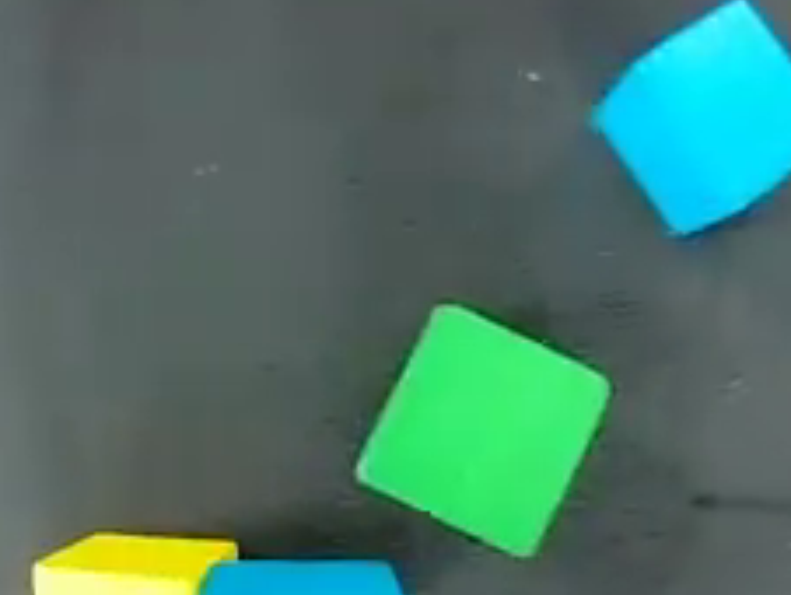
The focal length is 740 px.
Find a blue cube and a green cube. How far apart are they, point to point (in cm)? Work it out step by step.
Blue cube: pixel (712, 117), depth ≈ 10.5 cm
Green cube: pixel (488, 425), depth ≈ 10.8 cm
Gap in the image plane ≈ 6.4 cm
Depth gap = 10.8 - 10.5 = 0.3 cm
Total distance = √(gap in the image plane² + depth gap²) = √(6.4² + 0.3²) = 6.4 cm
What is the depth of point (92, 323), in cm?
14.4
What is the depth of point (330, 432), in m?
0.139
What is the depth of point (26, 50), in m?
0.146
